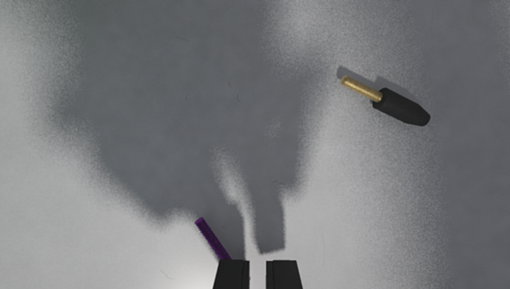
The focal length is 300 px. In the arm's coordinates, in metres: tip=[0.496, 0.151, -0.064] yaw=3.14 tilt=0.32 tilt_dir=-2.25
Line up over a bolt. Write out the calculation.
Bolt: at (211, 239)
Where the gripper would land: (251, 259)
Offset right in the image ≈ -0.016 m
Offset up in the image ≈ 0.012 m
Image right, in the arm's axes = (cos(yaw), sin(yaw)) = (cos(3.14), sin(3.14)) = (-1.000, 0.002)
Image up, in the arm's axes = (-sin(yaw), cos(yaw)) = (-0.002, -1.000)
Move = offset right * image right + offset up * image up = -0.016 * (-1.000, 0.002) + 0.012 * (-0.002, -1.000) = (0.016, -0.012) m
Goal = tip + move = (0.496, 0.151) + (0.016, -0.012) = (0.512, 0.139) m
Distance to move = sqrt(0.016^2 + (-0.012)^2) = 0.02000 m
Already lined up (within 0.02 m)? 0.02000 >= 0.02, so no
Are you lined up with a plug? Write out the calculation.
Plug: at (390, 103)
Where the gripper would land: (251, 259)
Offset right in the image ≈ 0.053 m
Offset up in the image ≈ 0.063 m
Image right, in the arm's axes = (cos(yaw), sin(yaw)) = (cos(3.14), sin(3.14)) = (-1.000, 0.002)
Image up, in the arm's axes = (-sin(yaw), cos(yaw)) = (-0.002, -1.000)
Move = offset right * image right + offset up * image up = 0.053 * (-1.000, 0.002) + 0.063 * (-0.002, -1.000) = (-0.053, -0.063) m
Goal = tip + move = (0.496, 0.151) + (-0.053, -0.063) = (0.443, 0.088) m
Distance to move = sqrt((-0.053)^2 + (-0.063)^2) = 0.082 m
Lined up (within 0.02 m)? 0.082 >= 0.02, so no
